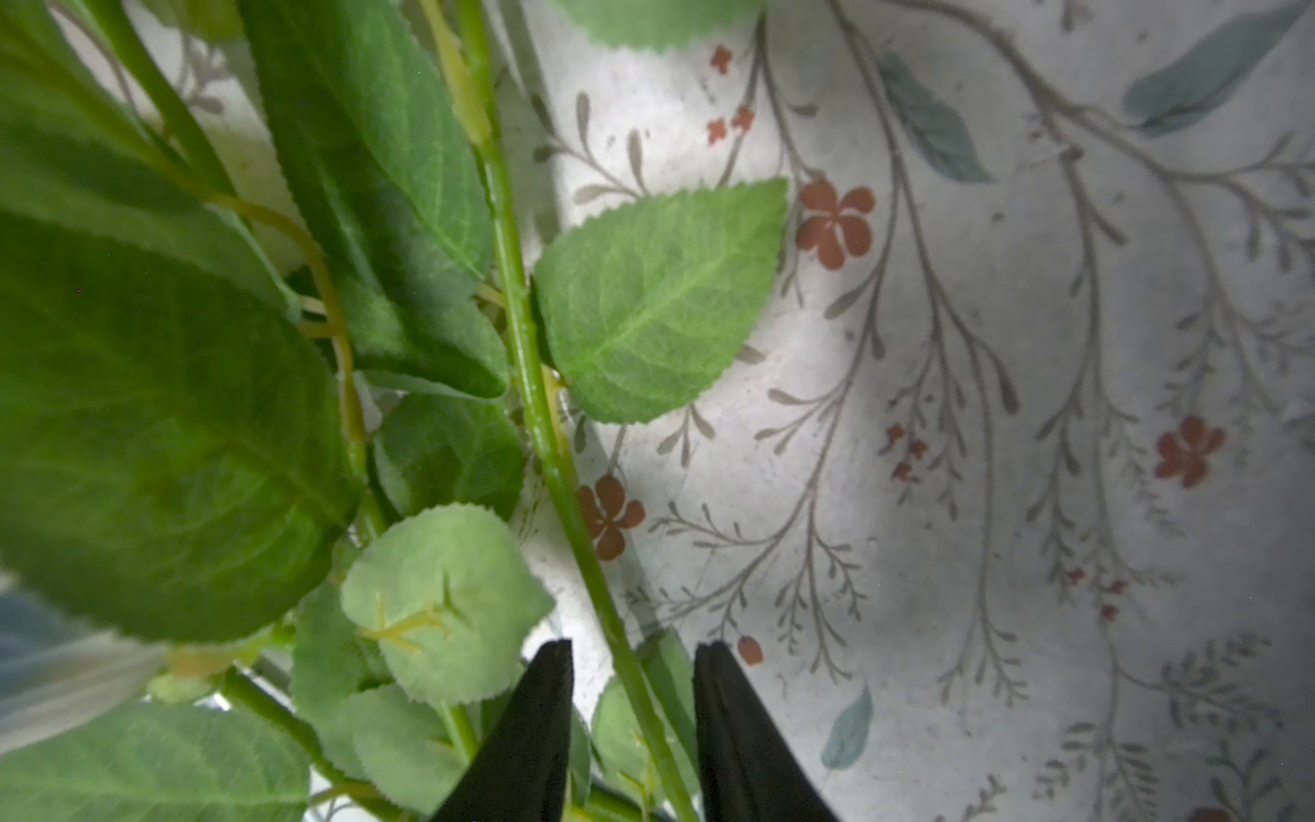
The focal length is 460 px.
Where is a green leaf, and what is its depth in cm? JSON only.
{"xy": [655, 283], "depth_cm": 7.6}
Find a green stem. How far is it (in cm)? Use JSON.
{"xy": [555, 457], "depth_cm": 9.1}
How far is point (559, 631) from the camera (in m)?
0.114
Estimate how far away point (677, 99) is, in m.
0.083
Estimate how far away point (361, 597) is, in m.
0.085
